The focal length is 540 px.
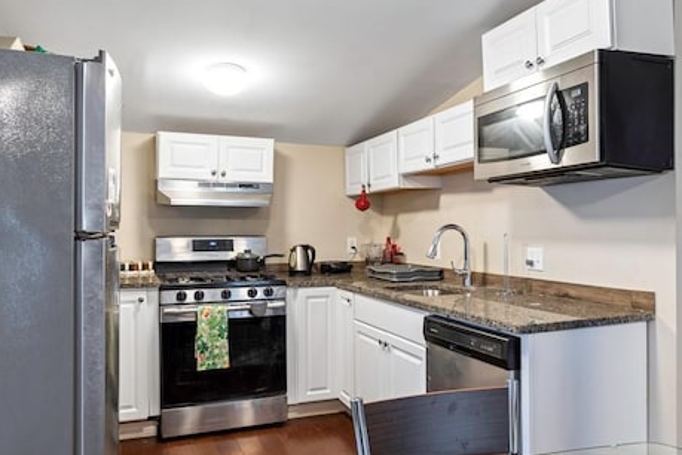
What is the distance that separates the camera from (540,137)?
2.05 m

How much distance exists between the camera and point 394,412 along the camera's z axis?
1280 mm

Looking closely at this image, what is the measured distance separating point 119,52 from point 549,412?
8.70ft

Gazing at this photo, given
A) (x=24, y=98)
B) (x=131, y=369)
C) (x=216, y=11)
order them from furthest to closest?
1. (x=131, y=369)
2. (x=216, y=11)
3. (x=24, y=98)

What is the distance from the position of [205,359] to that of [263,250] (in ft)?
3.56

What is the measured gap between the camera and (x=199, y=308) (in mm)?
3244

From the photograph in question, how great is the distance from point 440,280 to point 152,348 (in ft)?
5.89

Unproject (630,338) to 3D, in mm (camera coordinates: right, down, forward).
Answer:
(1086, 415, 1999)

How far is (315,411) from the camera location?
362 cm

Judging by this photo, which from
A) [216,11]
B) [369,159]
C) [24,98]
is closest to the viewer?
[24,98]

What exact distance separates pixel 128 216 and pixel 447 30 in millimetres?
2466

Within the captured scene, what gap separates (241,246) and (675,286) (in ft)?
9.40

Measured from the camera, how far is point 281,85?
133 inches

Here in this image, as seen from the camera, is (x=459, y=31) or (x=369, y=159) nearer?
(x=459, y=31)

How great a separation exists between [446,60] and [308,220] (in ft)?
5.71

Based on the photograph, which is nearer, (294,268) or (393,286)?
(393,286)

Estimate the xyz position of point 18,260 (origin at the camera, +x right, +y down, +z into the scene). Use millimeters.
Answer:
(-846, 88, 1464)

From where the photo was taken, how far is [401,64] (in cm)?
316

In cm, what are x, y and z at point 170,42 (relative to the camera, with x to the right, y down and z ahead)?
(-88, -96, 285)

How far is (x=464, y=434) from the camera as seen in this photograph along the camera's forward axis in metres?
1.34

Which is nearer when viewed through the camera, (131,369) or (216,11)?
(216,11)

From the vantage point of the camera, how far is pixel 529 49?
86.8 inches

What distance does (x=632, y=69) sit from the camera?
73.7 inches
